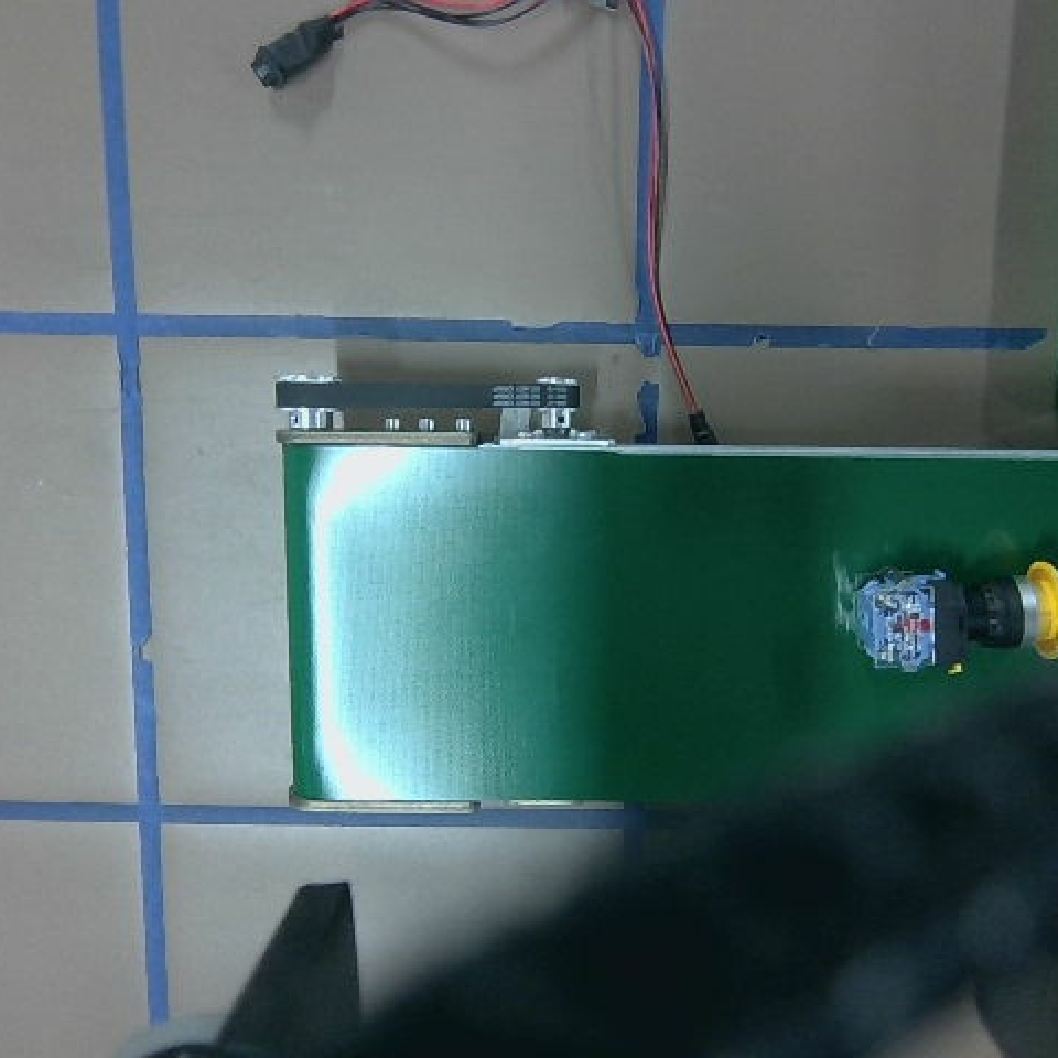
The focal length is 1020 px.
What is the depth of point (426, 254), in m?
0.466
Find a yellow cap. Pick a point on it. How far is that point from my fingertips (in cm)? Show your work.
Where the fingertips would meet: pixel (656, 899), depth ≈ 16.0 cm
Yellow cap: pixel (1052, 600), depth ≈ 41.1 cm
Ahead = object depth - fingertip depth = 41.1 - 16.0 = 25.1 cm
Right of the fingertips ≈ 17.9 cm
Down from the fingertips ≈ -3.0 cm
Total distance = √(ahead² + right² + down²) = √(25.1² + 17.9² + (-3.0)²) = 31.0 cm
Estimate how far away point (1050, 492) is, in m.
0.418
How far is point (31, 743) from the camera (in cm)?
50.2
